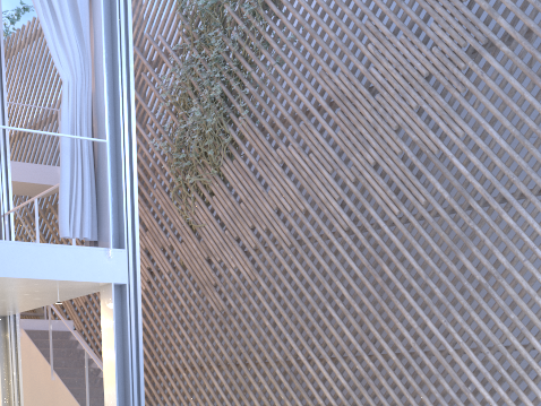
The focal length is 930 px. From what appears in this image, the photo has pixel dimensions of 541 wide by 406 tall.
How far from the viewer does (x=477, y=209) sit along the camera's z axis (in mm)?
5372

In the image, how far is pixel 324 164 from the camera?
6.35 metres

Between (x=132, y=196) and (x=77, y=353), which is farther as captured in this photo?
(x=77, y=353)

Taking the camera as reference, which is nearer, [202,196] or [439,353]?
[439,353]

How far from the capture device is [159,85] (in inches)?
315

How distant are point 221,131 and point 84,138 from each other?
245cm

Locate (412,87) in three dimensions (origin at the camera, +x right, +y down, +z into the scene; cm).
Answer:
(79, -59, 589)

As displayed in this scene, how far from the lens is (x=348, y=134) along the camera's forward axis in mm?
6214

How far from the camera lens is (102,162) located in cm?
492

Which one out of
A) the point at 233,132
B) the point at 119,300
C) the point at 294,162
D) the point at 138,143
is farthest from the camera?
the point at 138,143

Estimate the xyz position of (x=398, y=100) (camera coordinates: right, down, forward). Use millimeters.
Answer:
(726, -527, 5929)

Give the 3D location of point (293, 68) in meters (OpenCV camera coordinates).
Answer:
(0.14, -0.78, 6.68)

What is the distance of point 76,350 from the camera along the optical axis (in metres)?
8.31

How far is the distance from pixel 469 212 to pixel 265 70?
168 cm

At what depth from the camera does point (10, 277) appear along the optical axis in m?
4.49

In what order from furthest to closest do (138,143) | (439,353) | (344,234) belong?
(138,143)
(344,234)
(439,353)

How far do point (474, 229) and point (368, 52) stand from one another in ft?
4.48

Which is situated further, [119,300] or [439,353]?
[439,353]

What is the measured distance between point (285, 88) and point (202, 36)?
917mm

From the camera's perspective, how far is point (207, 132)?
723 centimetres

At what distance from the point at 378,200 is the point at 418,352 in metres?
0.95

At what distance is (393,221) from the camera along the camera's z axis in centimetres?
583

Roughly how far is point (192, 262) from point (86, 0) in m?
2.64
